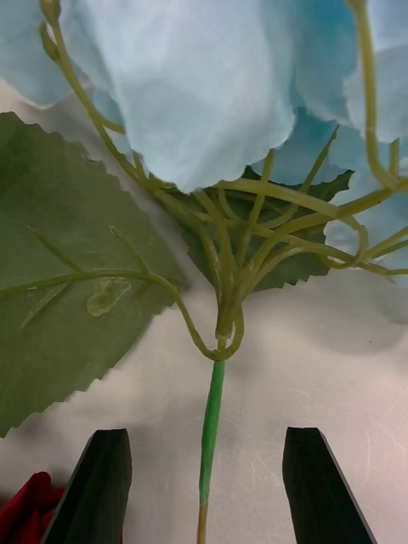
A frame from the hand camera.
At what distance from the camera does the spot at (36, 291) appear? 10.4 centimetres
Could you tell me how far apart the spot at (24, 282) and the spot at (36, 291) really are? 0.4 centimetres
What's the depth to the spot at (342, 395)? 12.5 centimetres
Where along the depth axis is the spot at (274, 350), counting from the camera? 11.8 centimetres
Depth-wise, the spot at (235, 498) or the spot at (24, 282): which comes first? the spot at (24, 282)
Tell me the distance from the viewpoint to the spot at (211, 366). 11.6 centimetres
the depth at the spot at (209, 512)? 12.3 centimetres
